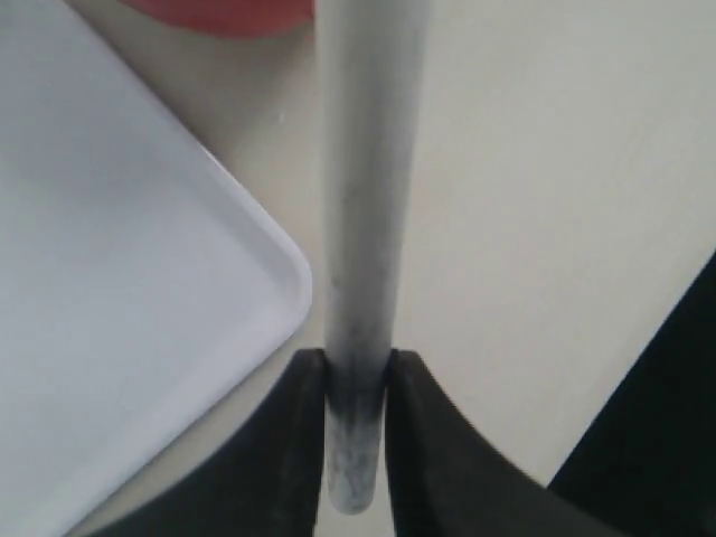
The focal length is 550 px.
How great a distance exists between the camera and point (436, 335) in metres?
0.284

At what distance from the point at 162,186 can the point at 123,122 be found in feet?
0.102

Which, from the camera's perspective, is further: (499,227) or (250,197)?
(499,227)

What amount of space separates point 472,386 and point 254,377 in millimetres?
114

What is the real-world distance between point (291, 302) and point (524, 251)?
11.9 cm

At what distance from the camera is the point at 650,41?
0.260m

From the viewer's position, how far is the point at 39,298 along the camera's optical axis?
25.2cm

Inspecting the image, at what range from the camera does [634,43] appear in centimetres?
26.0

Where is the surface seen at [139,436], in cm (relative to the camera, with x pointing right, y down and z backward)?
(-10.6, 9.5, -27.1)

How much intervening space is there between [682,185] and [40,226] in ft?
1.007

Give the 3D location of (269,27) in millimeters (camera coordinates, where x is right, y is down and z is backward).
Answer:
(-30, -76, -195)

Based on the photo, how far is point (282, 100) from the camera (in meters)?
0.246

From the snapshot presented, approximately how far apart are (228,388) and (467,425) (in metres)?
0.206

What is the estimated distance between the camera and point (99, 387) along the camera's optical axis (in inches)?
10.41

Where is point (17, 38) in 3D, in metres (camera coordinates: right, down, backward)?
(-0.138, -0.083, -0.226)

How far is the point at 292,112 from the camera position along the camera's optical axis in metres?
0.248

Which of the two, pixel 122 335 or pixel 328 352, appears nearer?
pixel 328 352

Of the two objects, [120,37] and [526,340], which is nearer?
[120,37]

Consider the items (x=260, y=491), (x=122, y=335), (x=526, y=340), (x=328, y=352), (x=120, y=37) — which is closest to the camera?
(x=260, y=491)

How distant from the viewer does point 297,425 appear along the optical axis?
0.277ft

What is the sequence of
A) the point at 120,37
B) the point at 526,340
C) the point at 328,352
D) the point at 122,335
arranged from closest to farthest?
the point at 328,352 → the point at 120,37 → the point at 122,335 → the point at 526,340

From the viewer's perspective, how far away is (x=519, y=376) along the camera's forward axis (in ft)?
0.968

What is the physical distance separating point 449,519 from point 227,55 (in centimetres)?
21.9
